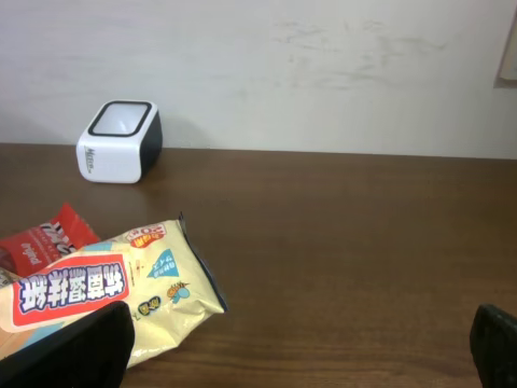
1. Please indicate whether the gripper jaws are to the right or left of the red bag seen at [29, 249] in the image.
right
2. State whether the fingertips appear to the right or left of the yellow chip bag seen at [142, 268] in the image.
right
